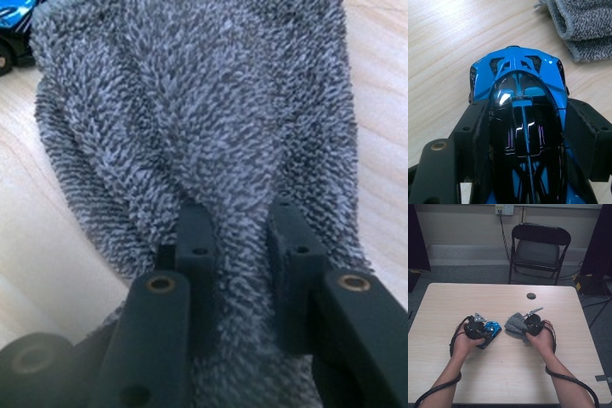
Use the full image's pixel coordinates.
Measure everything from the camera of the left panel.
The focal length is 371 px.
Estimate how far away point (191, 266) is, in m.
0.07
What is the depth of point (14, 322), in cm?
12.0
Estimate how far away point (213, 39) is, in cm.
9.3
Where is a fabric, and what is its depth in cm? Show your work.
Pixel: (198, 103)
Endpoints: (74, 214), (355, 187)
Apparent size = √((355 − 74)² + (214 − 187)²) = 282 px
Physical size ≈ 7.5 cm
Distance = focal length × physical size ÷ apparent size = 371 × 7.5 ÷ 282 = 9.9 cm
